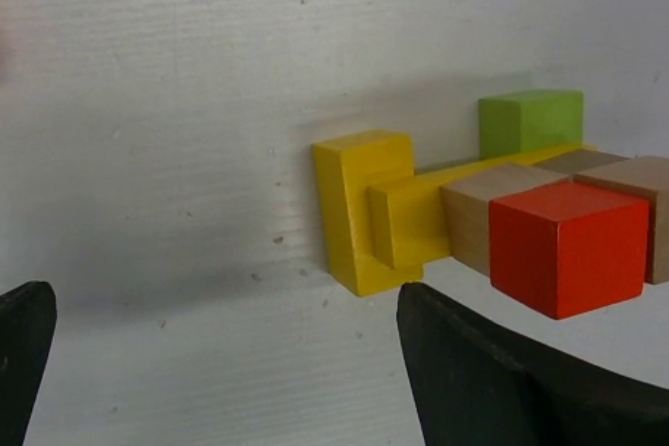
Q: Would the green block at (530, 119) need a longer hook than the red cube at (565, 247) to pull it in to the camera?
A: yes
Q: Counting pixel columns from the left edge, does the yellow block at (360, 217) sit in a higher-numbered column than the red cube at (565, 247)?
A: no
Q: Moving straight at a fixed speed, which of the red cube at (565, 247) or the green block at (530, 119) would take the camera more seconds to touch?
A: the green block
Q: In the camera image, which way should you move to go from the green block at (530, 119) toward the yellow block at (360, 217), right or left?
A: left
